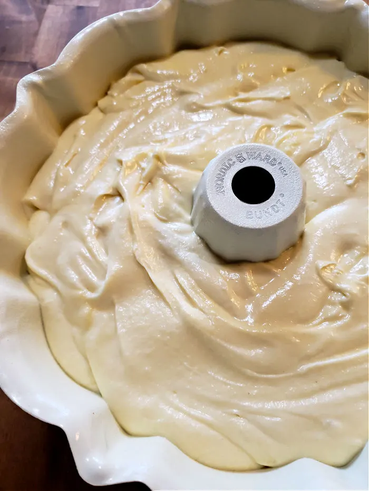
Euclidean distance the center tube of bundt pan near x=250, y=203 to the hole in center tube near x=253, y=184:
1cm
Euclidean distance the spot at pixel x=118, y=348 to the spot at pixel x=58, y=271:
5cm
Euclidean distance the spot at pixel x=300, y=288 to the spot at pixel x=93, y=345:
10cm
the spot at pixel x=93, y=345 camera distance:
30cm
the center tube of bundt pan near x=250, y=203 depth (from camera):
31cm
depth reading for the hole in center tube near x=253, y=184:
31cm
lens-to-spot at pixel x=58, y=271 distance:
32cm
